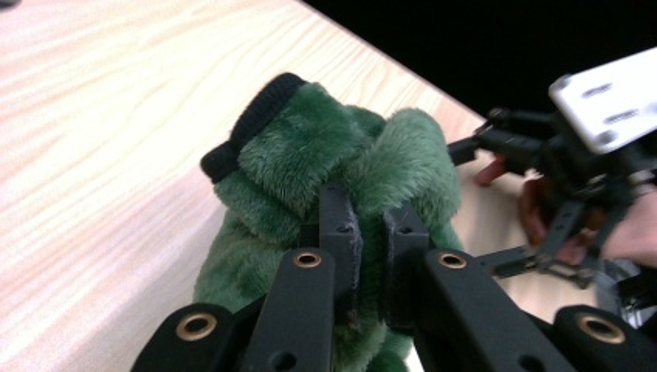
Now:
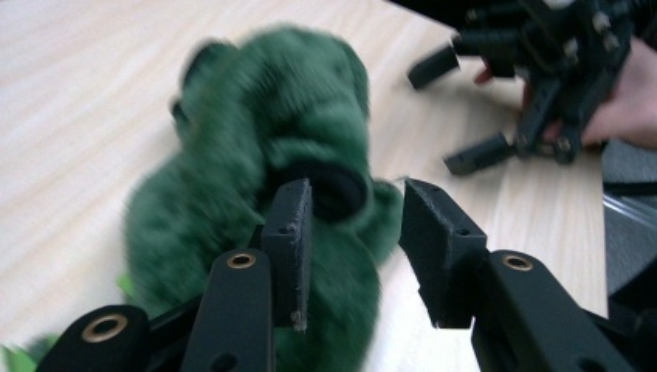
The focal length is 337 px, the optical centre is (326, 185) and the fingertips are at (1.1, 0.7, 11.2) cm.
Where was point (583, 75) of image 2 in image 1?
[603, 205]
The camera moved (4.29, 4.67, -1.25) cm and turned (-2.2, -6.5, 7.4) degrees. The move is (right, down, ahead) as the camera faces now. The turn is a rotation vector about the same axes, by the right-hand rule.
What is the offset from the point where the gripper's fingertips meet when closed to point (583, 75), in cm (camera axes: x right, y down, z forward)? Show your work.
Same point in image 1: (603, 205)
Lens distortion: small
Without the rotation = (603, 205) rotated by (2.2, 6.5, -7.4) degrees = (674, 151)
Shift in x = 674 - 583 = 91 px
Pixels from centre = 674 - 326 = 348 px
Depth = (focal length * move right - pixels from centre * move ahead) / shift = (337 * 4.29 - 348 * (-1.25)) / 91 = (1445.73 - (-435)) / 91 = 1880.73 / 91 = 20.7 cm
Right of the camera ≈ 16.0 cm
Down from the camera ≈ -6.9 cm
Offset = (right, down, depth) - fingertips = (16.0, -6.9, 20.7) - (1.1, 0.7, 11.2) = (14.9, -7.6, 9.5) cm
Is that point where the fingertips would close? no
